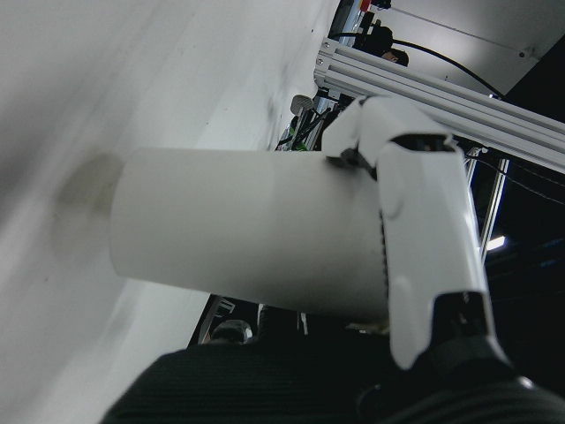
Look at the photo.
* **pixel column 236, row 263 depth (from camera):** 11.7 cm
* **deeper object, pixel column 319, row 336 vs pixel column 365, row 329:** pixel column 365, row 329
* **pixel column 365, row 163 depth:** 9.9 cm
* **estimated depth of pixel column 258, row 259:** 11.6 cm
